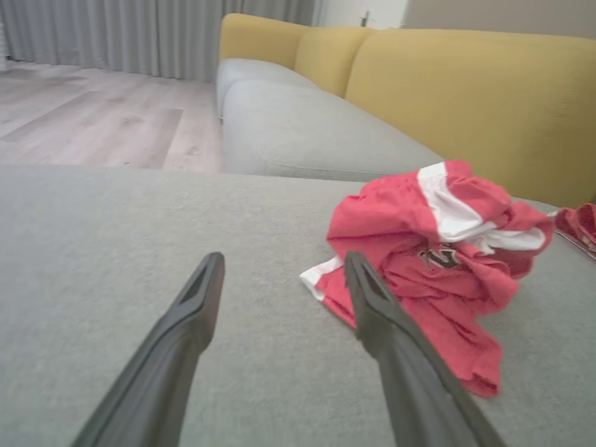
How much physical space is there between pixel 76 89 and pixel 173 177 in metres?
2.542

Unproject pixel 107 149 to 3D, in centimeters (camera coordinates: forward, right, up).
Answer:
(135.6, -87.9, 34.5)

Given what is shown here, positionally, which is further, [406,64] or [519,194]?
[406,64]

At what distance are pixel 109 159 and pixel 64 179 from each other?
110.4cm

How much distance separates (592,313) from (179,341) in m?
0.390

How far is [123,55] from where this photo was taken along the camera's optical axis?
3.083m

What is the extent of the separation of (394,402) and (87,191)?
36.5 cm

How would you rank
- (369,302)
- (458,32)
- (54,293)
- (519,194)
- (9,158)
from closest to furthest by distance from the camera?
(369,302)
(54,293)
(519,194)
(458,32)
(9,158)

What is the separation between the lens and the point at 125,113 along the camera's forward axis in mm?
1868

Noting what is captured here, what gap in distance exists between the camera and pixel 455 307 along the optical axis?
223 mm

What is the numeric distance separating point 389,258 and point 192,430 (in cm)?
17.3

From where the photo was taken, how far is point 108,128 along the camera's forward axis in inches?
62.39

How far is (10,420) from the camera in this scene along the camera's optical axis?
131 mm

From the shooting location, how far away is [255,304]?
21.9 centimetres

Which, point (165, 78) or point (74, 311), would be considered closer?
point (74, 311)

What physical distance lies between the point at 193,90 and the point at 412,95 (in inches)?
92.41

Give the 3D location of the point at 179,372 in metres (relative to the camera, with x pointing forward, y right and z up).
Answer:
(0.065, -0.027, -0.033)

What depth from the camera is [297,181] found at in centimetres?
44.1

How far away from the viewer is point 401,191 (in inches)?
9.29

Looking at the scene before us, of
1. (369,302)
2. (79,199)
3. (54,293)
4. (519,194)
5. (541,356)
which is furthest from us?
(519,194)

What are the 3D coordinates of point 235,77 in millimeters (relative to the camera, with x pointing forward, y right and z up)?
(1622, -333, 780)

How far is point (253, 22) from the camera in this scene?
2465 mm
